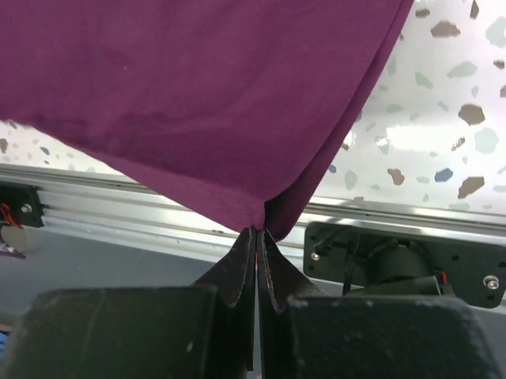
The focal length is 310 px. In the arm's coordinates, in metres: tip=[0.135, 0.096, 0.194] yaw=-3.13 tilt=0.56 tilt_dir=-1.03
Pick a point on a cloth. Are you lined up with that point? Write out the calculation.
Cloth: at (224, 103)
Where the gripper would land: (306, 154)
Gap right in the picture ≈ -0.087 m
Gap up in the picture ≈ 0.039 m
Picture right, in the arm's axes = (cos(yaw), sin(yaw)) = (cos(-3.13), sin(-3.13)) = (-1.000, -0.012)
Picture up, in the arm's axes = (-sin(yaw), cos(yaw)) = (0.012, -1.000)
Move = gap right × picture right + gap up × picture up = -0.087 × (-1.000, -0.012) + 0.039 × (0.012, -1.000) = (0.087, -0.038) m
Target = tip + move = (0.135, 0.096) + (0.087, -0.038) = (0.222, 0.058) m
Length of the move = √(0.087² + (-0.038)²) = 0.095 m
Lined up (within 0.02 m)? 0.095 ≥ 0.02, so no
